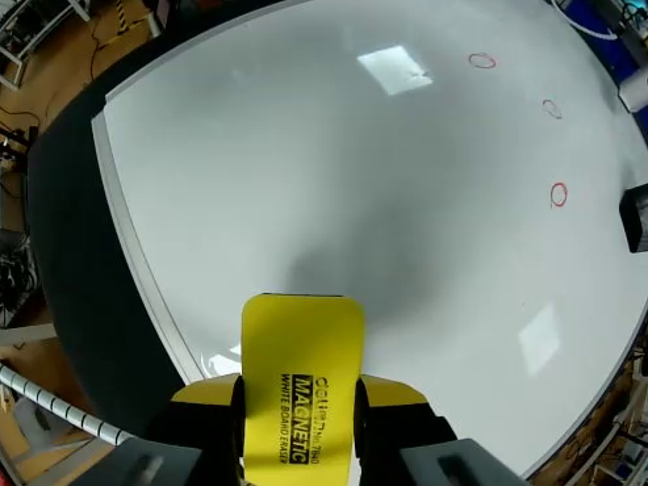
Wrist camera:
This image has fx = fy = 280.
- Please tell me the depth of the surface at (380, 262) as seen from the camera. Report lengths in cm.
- Approximately 18.1 centimeters.
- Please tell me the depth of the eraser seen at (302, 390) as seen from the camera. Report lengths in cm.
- Approximately 9.0 centimeters.
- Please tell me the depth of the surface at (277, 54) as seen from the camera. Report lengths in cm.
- Approximately 20.2 centimeters.
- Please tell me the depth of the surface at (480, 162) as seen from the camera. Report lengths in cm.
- Approximately 19.5 centimeters.
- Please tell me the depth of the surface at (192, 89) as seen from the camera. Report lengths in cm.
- Approximately 19.5 centimeters.
